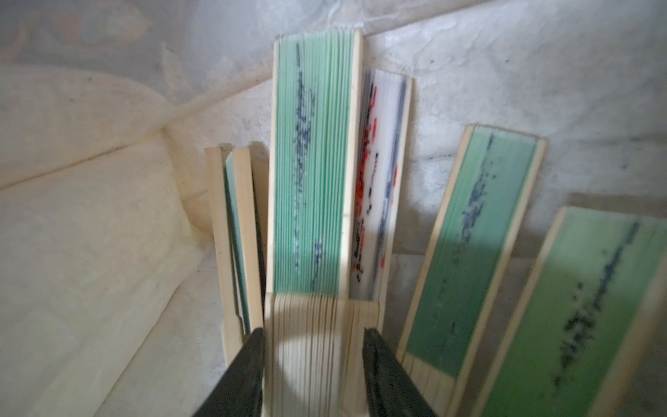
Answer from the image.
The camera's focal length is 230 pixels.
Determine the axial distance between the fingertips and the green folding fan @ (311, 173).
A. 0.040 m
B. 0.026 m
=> B
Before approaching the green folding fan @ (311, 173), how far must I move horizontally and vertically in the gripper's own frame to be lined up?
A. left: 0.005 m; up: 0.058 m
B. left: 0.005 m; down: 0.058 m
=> A
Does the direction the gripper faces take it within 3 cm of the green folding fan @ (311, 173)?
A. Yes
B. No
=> B
